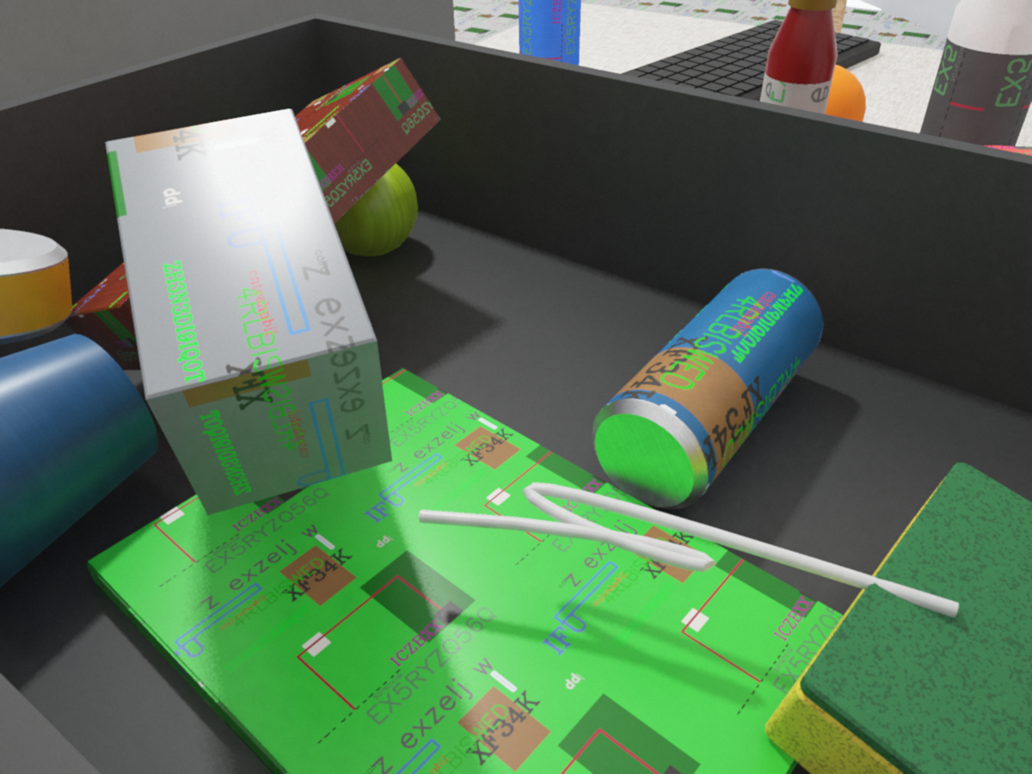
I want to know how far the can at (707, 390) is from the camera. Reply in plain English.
The can at (707, 390) sits 33.2 centimeters from the camera.

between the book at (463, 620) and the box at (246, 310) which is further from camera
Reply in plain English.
Comparing the box at (246, 310) and the book at (463, 620), the more distant object is the book.

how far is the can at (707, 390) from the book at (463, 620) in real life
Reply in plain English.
The segment joining the book at (463, 620) and the can at (707, 390) has a length of 13.1 centimeters.

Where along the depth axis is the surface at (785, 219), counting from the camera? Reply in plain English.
The camera is separated from the surface at (785, 219) by 42.7 centimeters.

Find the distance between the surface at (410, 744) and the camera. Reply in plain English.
Measured from the camera, the surface at (410, 744) is 25.9 centimeters away.

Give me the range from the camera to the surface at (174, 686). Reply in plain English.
From the viewpoint of this photo, the surface at (174, 686) is 29.0 centimeters away.

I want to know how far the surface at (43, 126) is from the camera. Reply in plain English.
The camera's distance to the surface at (43, 126) comes out to 43.8 centimeters.

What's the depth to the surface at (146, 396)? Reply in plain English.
Relative to the camera, the surface at (146, 396) sits at a depth of 22.8 centimeters.

